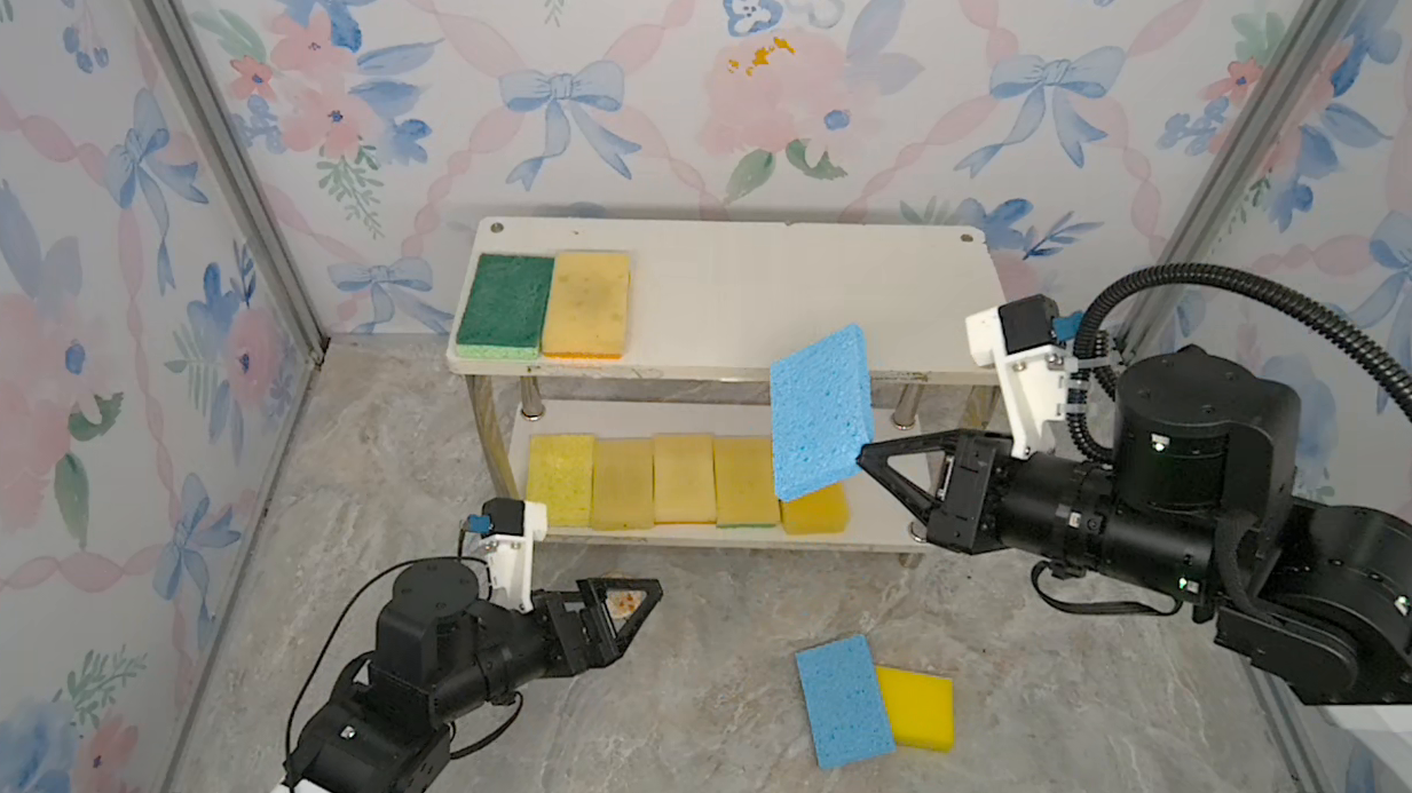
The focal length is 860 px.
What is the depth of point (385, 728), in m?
0.571
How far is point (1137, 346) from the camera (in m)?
1.242
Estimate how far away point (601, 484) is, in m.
0.982
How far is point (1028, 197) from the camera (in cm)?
109.1
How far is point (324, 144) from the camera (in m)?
1.028
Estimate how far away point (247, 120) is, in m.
1.001
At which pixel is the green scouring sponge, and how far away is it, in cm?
(506, 301), 74.9 cm
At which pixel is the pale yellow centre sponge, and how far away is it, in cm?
(623, 467), 99.1 cm
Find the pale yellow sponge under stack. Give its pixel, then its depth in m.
(588, 317), 0.740 m
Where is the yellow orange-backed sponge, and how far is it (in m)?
(684, 484), 0.975 m
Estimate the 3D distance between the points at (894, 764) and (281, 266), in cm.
96.4
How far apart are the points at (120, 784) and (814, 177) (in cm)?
100.9
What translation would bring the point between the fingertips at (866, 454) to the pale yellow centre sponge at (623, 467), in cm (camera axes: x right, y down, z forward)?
-18.5, 2.7, 43.2
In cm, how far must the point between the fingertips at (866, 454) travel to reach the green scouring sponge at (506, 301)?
35.6
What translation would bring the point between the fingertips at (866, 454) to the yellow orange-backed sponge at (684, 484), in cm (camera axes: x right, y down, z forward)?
-11.4, 4.6, 41.5
